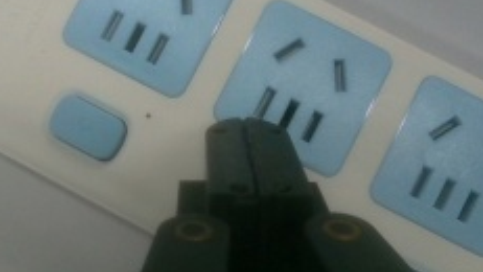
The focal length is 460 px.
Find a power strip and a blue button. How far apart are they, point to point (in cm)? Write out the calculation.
Power strip: at (74, 9), depth: about 11.2 cm
Blue button: at (86, 126), depth: about 11.0 cm
Gap in the image plane: about 2.9 cm
Depth gap = 11.2 - 11.0 = 0.2 cm
Total distance = sqrt(gap in the image plane^2 + depth gap^2) = sqrt(2.9^2 + 0.2^2) = 2.9 cm
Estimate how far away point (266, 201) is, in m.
0.074
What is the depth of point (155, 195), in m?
0.110
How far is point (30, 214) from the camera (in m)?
0.139
